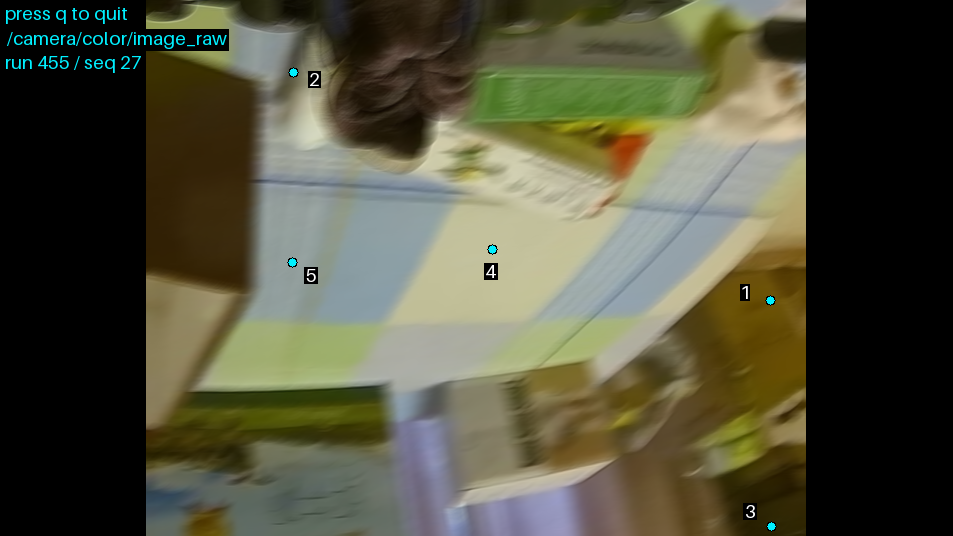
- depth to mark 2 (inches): 9.4
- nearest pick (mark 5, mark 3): mark 5
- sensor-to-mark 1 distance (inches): 48.7
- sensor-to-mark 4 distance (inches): 16.3
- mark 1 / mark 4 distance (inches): 43.9
